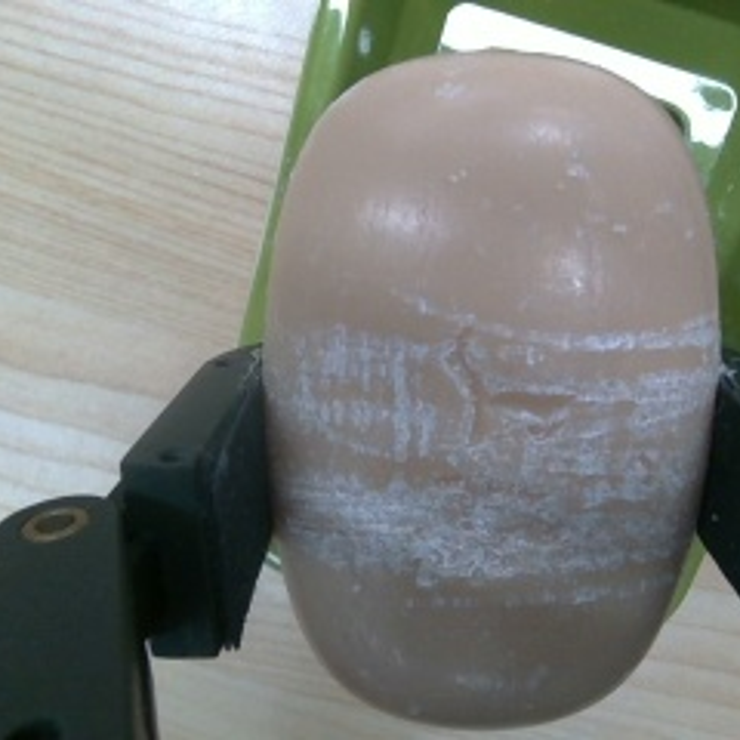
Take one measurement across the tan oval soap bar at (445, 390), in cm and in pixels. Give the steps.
True span ≈ 5.2 cm
Opposite edges: (266, 390), (713, 390)
Span in pixels = 713 - 266 = 447 px
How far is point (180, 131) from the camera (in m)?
0.140
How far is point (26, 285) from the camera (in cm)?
15.1
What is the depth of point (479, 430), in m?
0.070
